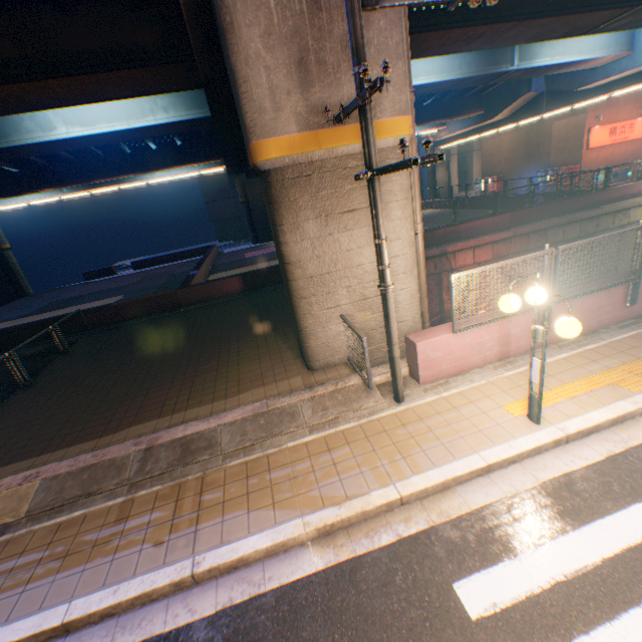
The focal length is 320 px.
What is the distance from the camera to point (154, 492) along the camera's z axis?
17.5 feet

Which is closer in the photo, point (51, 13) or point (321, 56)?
point (321, 56)

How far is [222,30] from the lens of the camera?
212 inches

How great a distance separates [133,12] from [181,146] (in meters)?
16.7

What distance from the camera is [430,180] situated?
1517 inches

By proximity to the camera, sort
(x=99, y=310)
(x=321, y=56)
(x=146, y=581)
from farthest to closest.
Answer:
(x=99, y=310) → (x=321, y=56) → (x=146, y=581)

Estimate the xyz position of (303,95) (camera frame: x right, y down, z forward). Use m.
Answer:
(-0.31, -4.02, 5.73)

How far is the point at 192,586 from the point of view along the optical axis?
4.03 metres

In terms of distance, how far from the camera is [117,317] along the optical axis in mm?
14836

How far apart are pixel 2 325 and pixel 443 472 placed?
26.5 metres

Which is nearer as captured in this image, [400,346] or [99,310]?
[400,346]

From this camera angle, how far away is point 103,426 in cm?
712

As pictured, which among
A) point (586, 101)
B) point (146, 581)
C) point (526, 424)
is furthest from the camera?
point (586, 101)

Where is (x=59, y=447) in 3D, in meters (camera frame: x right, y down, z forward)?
(-5.44, 2.64, 6.69)

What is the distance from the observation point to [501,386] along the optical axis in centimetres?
616

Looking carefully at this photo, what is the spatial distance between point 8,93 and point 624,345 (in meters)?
15.7

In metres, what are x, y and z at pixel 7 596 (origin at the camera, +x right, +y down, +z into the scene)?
(-4.06, 3.56, 4.15)

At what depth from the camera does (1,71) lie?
7723 millimetres

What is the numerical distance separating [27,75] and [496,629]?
13.5 metres

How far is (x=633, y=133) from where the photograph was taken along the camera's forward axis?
89.2ft

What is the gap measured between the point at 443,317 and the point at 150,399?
1603cm

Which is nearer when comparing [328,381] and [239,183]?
[328,381]

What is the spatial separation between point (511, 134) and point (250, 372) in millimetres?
38270
